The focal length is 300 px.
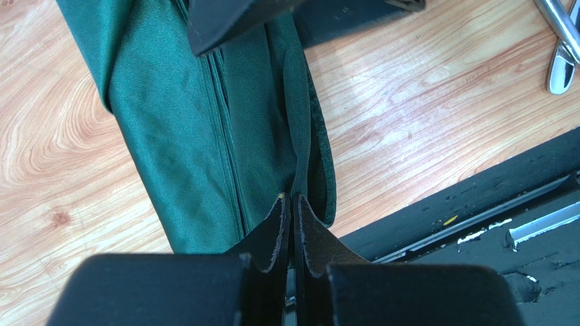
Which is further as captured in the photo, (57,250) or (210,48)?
(57,250)

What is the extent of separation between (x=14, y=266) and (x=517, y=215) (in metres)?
0.410

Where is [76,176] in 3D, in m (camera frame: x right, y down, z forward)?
(-0.175, 0.009, 0.234)

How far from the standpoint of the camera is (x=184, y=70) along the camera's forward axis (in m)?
0.210

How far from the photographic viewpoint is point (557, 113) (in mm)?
195

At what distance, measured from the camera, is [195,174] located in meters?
0.220

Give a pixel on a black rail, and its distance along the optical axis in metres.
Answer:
(476, 204), 0.211 metres

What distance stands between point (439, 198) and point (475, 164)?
3.4cm

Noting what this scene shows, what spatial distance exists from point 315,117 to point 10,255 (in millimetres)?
288

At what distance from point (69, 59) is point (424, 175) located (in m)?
0.276

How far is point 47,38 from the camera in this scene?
21.7cm

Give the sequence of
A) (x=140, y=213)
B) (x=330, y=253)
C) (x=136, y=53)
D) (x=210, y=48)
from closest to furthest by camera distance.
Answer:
1. (x=330, y=253)
2. (x=210, y=48)
3. (x=136, y=53)
4. (x=140, y=213)

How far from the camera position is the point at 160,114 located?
8.47 inches

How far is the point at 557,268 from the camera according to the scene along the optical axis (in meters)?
0.209

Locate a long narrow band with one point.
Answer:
(190, 136)

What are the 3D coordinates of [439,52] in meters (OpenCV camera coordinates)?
(0.097, -0.076, 0.195)

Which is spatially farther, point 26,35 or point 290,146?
point 26,35

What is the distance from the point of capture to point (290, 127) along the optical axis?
18.5cm

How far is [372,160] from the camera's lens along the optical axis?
21.2 cm

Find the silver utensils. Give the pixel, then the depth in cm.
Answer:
(562, 61), 18.7 cm
